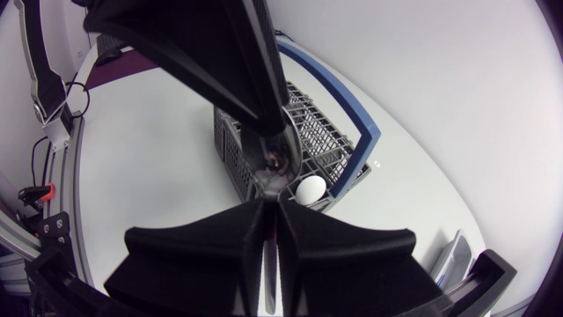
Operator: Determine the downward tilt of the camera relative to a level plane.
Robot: 49 deg
